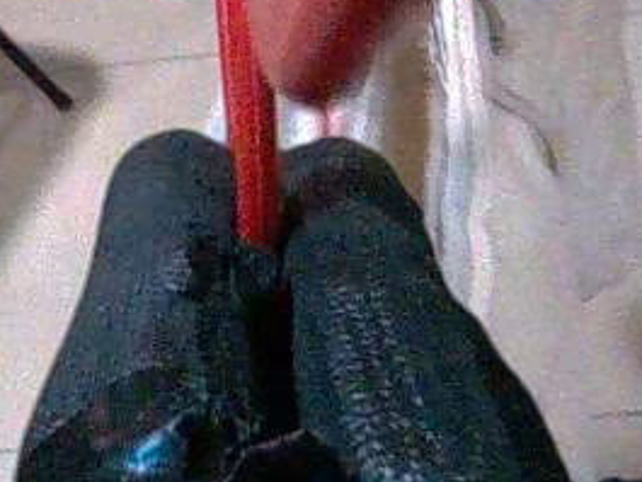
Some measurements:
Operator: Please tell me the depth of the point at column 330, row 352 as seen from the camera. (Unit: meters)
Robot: 0.067 m
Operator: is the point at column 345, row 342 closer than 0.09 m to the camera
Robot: yes
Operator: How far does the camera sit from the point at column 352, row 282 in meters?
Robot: 0.071 m
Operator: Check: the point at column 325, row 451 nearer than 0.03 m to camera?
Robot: no
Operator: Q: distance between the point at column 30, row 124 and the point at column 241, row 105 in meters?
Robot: 1.234 m
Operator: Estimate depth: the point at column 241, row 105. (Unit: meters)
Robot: 0.076 m
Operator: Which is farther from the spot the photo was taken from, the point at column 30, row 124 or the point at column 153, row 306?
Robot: the point at column 30, row 124
